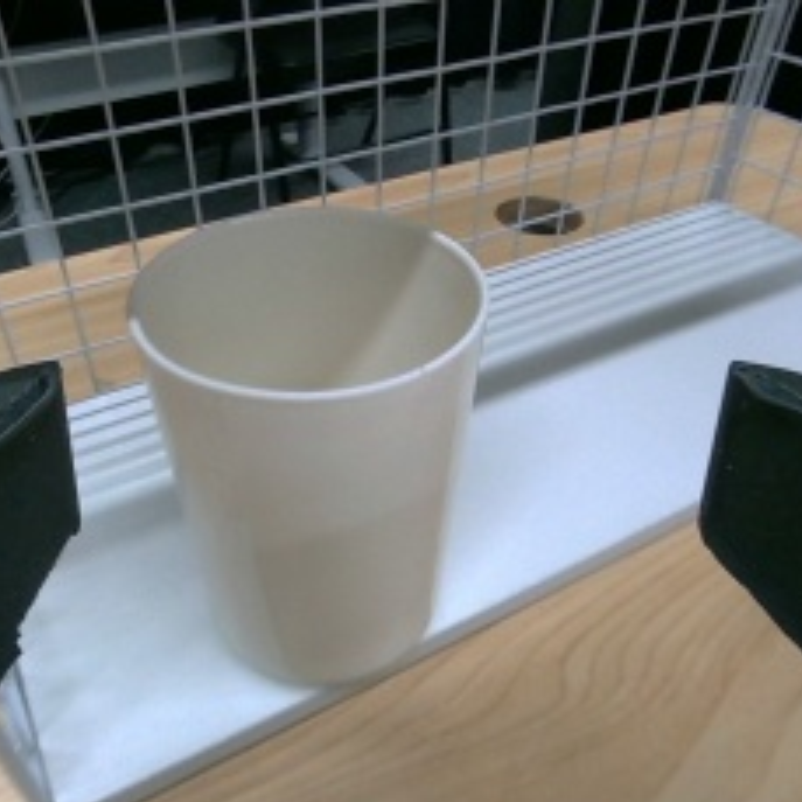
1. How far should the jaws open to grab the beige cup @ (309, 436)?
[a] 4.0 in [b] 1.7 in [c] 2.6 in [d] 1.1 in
[c] 2.6 in
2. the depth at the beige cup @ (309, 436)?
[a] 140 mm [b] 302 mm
[a] 140 mm
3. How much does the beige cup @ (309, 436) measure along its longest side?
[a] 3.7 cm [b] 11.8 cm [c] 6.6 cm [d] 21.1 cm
[b] 11.8 cm
